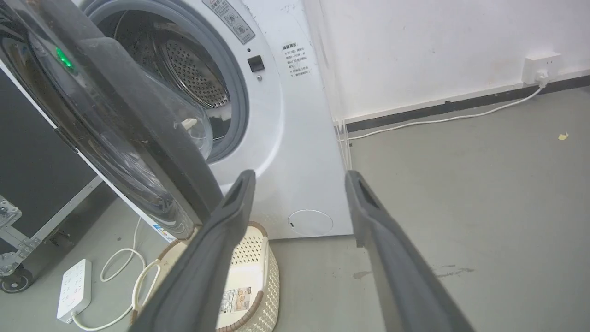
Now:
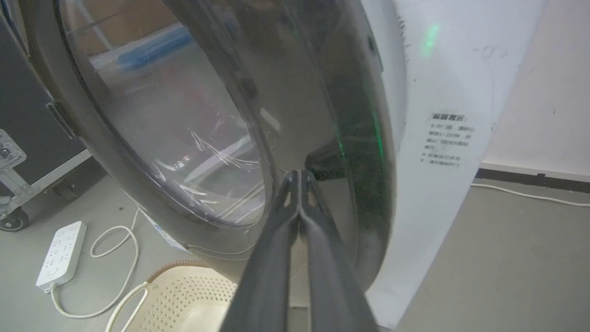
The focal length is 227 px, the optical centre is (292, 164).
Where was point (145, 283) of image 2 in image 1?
[156, 260]
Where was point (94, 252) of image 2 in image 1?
[104, 277]
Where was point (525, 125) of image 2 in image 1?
[418, 68]
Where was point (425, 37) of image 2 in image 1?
[259, 11]
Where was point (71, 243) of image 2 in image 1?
[80, 277]
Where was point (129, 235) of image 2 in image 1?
[133, 253]
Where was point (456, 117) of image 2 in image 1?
[293, 45]
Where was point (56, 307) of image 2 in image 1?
[81, 327]
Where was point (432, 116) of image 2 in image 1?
[282, 48]
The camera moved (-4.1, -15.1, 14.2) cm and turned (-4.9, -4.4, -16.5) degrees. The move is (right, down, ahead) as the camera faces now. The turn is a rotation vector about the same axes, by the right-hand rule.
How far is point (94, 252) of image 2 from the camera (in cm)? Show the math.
In image 1: (104, 277)
Lens distortion: too large to triangulate
Depth ≈ 72.0 cm
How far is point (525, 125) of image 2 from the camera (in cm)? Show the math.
In image 1: (418, 68)
Lens distortion: too large to triangulate
Depth ≈ 59.1 cm
